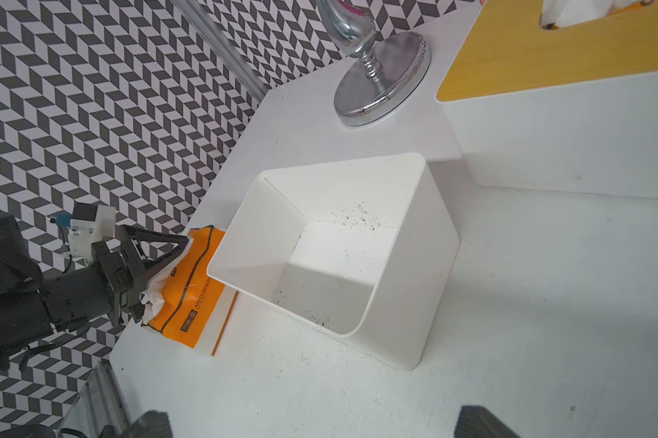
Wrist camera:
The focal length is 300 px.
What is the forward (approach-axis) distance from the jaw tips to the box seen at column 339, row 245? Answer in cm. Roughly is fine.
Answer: 25
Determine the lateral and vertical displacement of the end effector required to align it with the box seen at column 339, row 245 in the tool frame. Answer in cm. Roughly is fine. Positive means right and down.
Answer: 5, 6
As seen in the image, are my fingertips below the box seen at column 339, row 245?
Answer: yes
